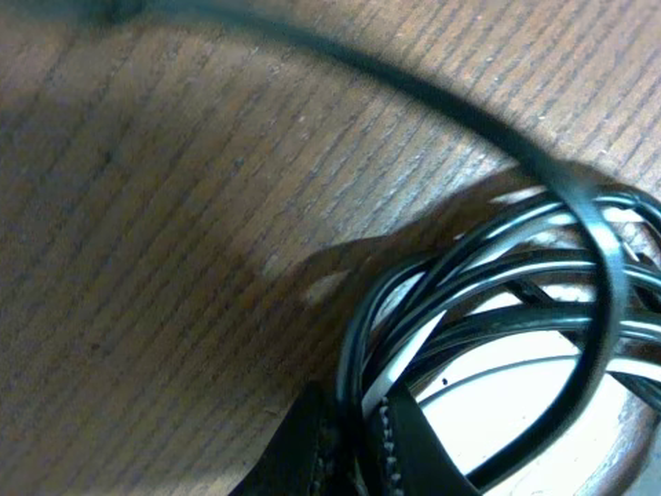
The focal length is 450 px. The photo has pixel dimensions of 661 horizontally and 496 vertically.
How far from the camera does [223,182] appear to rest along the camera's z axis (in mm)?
87

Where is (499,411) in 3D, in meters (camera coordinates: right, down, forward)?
(0.039, 0.038, 0.101)

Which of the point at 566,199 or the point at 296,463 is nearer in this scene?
the point at 296,463

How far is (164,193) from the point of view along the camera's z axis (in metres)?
0.09

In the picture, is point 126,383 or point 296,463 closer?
point 296,463

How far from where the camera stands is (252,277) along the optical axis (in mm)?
91

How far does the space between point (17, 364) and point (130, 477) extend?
3.3cm

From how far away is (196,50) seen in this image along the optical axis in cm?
8.2

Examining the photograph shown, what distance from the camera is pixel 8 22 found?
0.08 meters

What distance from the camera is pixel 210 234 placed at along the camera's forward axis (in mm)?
89

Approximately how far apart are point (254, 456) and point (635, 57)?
117mm

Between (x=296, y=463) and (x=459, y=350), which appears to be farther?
(x=459, y=350)

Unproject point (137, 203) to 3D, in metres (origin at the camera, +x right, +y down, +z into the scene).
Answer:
(-0.036, -0.008, 0.087)

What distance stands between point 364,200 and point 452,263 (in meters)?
0.02

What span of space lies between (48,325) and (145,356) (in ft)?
0.06

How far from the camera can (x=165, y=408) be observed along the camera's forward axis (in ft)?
0.32

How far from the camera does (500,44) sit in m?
0.09

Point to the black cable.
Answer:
(602,276)
